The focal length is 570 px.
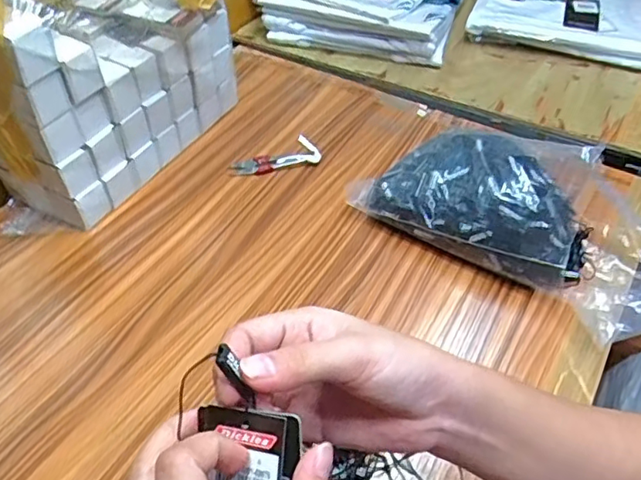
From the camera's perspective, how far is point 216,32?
0.656 metres

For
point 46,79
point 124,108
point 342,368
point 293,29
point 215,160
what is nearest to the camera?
point 342,368

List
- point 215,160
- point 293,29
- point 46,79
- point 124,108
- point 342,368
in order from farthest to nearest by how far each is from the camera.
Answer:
1. point 293,29
2. point 215,160
3. point 124,108
4. point 46,79
5. point 342,368

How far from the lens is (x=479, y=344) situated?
0.502 metres

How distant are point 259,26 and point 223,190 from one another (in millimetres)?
350

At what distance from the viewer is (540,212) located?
1.691 feet

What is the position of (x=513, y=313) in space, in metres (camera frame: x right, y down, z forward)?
(0.181, 0.069, 0.533)

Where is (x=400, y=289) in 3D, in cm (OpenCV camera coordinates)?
(7.7, 4.8, 54.9)

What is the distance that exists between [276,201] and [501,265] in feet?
0.827

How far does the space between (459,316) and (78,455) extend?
0.342 m

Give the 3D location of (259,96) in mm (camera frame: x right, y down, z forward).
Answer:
(-85, -200, 788)

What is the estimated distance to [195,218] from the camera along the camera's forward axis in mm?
612

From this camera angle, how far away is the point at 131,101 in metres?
0.594

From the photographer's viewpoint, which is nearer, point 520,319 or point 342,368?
point 342,368

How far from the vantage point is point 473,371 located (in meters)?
0.284

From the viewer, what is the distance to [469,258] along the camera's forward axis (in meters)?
0.558

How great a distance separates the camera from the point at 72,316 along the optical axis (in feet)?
1.731

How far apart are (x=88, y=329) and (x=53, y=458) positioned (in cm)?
11.6

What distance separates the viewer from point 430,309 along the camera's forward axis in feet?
1.750

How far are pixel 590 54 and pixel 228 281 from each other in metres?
0.615

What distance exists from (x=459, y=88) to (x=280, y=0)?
290mm

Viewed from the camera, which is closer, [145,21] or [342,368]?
[342,368]

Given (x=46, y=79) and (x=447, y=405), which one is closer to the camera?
(x=447, y=405)
